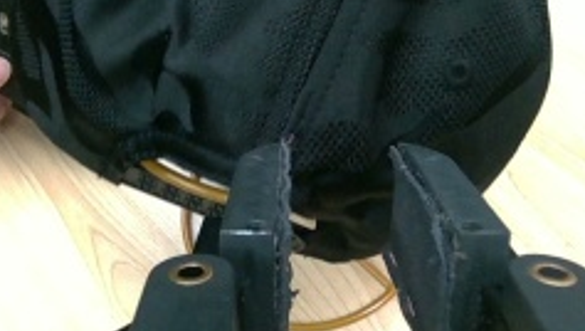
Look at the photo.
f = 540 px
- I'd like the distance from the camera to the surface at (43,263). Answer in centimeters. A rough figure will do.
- 35 cm
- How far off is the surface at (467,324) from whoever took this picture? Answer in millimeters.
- 77 mm
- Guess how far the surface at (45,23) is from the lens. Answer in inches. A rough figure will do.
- 6 in
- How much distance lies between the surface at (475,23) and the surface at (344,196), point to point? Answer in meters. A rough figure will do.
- 0.05 m
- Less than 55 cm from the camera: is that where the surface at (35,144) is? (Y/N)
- Y
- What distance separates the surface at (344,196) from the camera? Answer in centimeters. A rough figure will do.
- 13 cm
